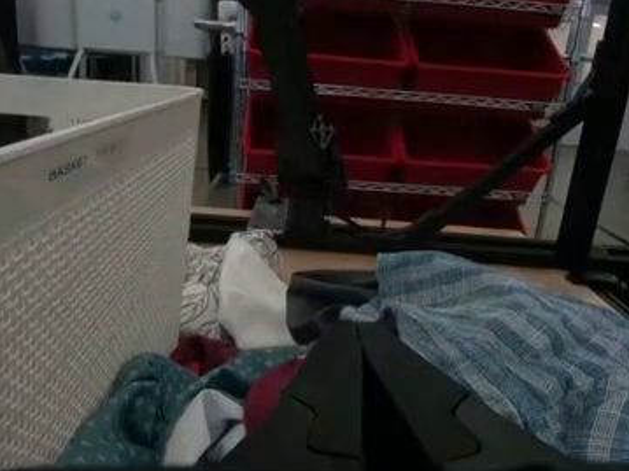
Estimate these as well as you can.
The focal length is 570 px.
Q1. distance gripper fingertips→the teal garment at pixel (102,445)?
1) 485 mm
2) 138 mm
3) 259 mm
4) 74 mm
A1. 2

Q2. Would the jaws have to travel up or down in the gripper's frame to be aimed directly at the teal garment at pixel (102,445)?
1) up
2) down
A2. 2

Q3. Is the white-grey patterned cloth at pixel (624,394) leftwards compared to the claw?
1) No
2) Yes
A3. 1

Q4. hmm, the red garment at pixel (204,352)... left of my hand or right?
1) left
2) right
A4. 1

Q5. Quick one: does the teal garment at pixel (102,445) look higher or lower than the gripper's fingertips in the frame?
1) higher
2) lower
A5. 2

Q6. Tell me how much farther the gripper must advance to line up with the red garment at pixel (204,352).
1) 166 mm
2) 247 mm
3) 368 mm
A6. 2

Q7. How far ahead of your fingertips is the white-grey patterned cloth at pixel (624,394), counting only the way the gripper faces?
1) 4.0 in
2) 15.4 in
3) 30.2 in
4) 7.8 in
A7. 1

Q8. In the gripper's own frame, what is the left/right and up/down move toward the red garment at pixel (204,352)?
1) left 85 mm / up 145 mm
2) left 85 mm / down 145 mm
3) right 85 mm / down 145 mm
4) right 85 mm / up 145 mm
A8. 2

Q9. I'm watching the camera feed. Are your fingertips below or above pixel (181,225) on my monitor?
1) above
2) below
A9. 2

